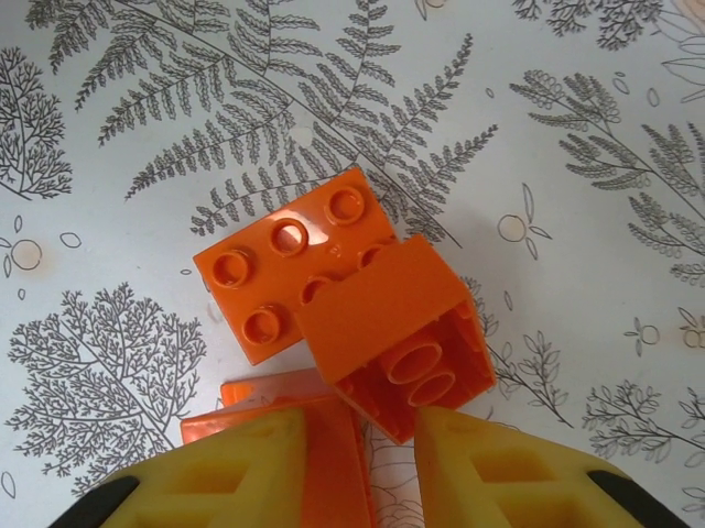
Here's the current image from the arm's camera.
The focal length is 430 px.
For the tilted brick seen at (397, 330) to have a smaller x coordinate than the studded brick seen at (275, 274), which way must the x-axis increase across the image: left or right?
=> left
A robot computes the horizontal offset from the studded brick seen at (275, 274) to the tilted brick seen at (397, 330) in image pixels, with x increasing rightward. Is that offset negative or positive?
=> positive
